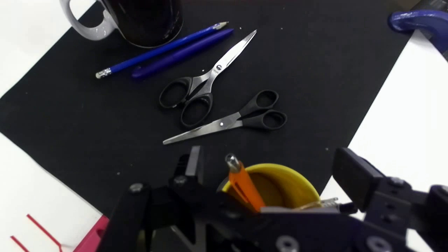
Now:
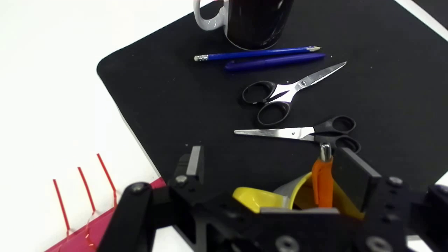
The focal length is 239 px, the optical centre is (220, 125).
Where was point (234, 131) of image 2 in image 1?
[163, 142]
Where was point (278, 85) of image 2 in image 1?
[193, 78]
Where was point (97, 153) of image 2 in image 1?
[26, 214]
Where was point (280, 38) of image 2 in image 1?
[182, 25]
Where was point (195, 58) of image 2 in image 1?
[97, 75]
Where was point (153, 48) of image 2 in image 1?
[47, 77]
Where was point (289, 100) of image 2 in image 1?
[209, 90]
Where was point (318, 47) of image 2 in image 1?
[225, 22]
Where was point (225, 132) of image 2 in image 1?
[153, 145]
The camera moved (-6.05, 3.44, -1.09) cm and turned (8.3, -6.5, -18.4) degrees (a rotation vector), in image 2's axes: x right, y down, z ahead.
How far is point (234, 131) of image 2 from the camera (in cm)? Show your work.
Match in image 1: (163, 142)
Lens distortion: small
Without the rotation = (163, 142) rotated by (-8.3, 6.5, 18.4) degrees = (182, 161)
Parallax in x = 182 - 234 = -52 px
Pixels from centre = 182 - 220 = -38 px
Depth = (focal length × move right - pixels from centre × move ahead) / parallax = (239 × (-6.05) - (-38) × (-1.09)) / (-52) = (-1445.95 - 41.42) / (-52) = -1487.37 / (-52) = 28.6 cm
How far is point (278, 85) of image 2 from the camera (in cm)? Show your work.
Match in image 1: (193, 78)
Lens distortion: small
Without the rotation = (193, 78) rotated by (-8.3, 6.5, 18.4) degrees = (230, 111)
Parallax in x = 230 - 278 = -48 px
Pixels from centre = 230 - 220 = 10 px
Depth = (focal length × move right - pixels from centre × move ahead) / parallax = (239 × (-6.05) - 10 × (-1.09)) / (-48) = (-1445.95 - (-10.9)) / (-48) = -1435.05 / (-48) = 29.9 cm
